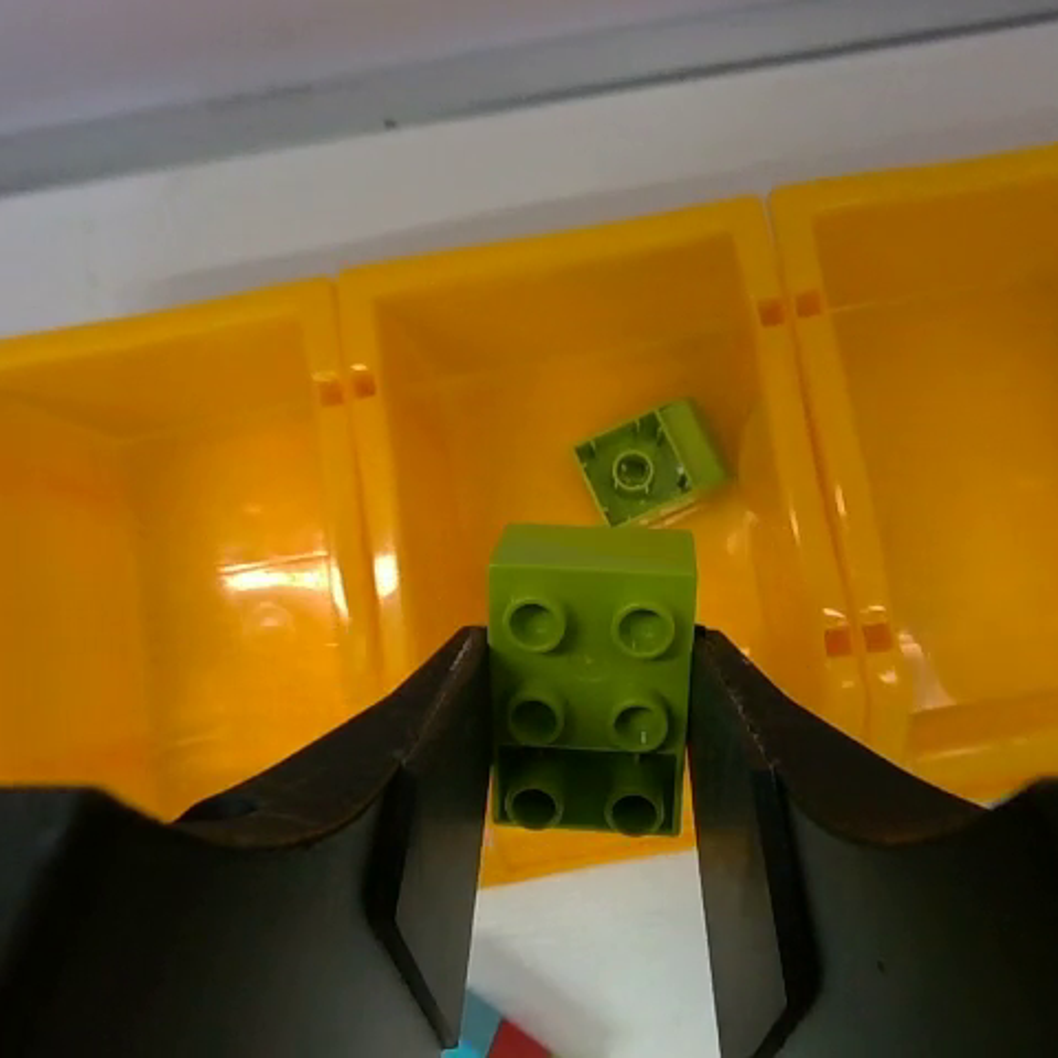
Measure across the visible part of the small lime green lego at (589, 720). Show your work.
Physical size ≈ 4.8 cm
Endpoints: (587, 826), (594, 527)
Size in pixels = √((594 − 587)² + (826 − 527)²) = 299 px
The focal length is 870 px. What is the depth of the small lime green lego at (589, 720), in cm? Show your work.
Depth = focal length × physical size ÷ size in pixels = 870 × 4.8 ÷ 299 = 14.0 cm
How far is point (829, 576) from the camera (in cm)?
21.8
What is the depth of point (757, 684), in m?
0.11
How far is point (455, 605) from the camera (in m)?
0.27
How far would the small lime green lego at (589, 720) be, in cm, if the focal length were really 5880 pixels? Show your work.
Depth = focal length × physical size ÷ size in pixels = 5880 × 4.8 ÷ 299 = 94.4 cm
